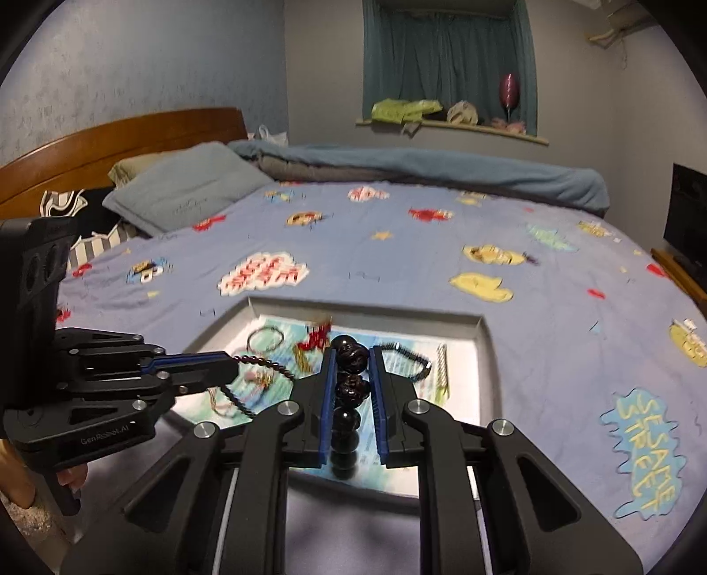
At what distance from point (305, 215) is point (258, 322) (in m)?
0.482

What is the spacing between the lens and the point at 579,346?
0.239 meters

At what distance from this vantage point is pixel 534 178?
837 mm

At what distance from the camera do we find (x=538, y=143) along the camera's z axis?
5.059 ft

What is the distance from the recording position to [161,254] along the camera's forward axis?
0.558 meters

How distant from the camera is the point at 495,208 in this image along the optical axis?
759 millimetres

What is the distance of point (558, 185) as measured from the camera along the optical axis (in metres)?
0.789

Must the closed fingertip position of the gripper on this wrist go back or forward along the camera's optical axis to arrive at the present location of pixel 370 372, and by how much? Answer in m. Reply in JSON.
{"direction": "back", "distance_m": 0.021}

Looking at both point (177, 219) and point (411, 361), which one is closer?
point (411, 361)

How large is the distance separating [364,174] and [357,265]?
766 mm

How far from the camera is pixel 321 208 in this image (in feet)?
2.606

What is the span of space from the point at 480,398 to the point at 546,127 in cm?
234.5

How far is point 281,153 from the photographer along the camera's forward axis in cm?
119.9

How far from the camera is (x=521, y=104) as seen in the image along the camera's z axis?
5.148 feet

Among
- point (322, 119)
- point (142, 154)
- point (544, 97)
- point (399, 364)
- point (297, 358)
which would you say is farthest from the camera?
point (322, 119)

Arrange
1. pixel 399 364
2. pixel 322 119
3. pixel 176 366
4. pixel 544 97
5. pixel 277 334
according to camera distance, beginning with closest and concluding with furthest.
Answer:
pixel 176 366 → pixel 399 364 → pixel 277 334 → pixel 544 97 → pixel 322 119

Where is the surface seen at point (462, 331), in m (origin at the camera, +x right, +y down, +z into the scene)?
(0.121, 0.044, 0.272)

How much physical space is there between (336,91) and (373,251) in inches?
84.22

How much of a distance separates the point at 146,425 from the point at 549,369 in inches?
13.00

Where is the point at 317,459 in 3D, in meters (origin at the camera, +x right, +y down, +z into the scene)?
(-0.009, 0.048, 0.066)

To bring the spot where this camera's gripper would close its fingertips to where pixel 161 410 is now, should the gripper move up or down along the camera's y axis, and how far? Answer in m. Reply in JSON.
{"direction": "down", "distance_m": 0.019}

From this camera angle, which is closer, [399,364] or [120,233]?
[399,364]

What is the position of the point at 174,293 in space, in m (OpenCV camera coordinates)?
(-0.317, 0.004, 0.417)

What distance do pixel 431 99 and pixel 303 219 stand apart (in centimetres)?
235.3

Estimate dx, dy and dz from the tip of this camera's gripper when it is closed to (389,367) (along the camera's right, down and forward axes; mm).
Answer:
(38, 40, 131)

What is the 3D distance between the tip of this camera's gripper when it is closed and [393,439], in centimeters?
6.1

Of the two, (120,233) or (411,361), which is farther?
(120,233)
